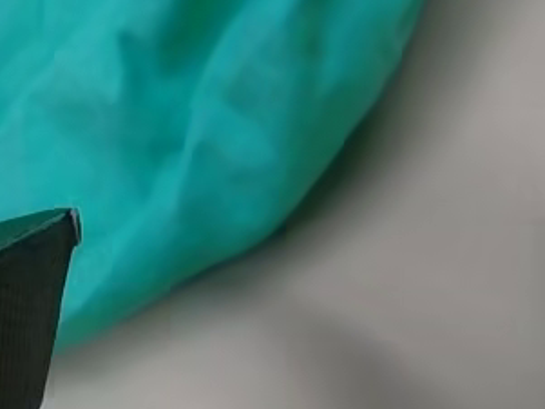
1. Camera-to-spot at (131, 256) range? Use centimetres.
It's roughly 16 cm from the lens.
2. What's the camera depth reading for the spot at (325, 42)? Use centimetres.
About 12 cm from the camera.
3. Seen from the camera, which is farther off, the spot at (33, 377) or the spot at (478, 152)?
The spot at (478, 152) is deeper.
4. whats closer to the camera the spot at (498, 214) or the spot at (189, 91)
The spot at (498, 214) is in front.
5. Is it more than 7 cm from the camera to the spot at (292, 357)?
yes
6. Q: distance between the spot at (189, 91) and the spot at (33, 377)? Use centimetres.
Looks like 8 cm.
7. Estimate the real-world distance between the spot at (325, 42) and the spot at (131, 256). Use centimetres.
The distance is about 7 cm.
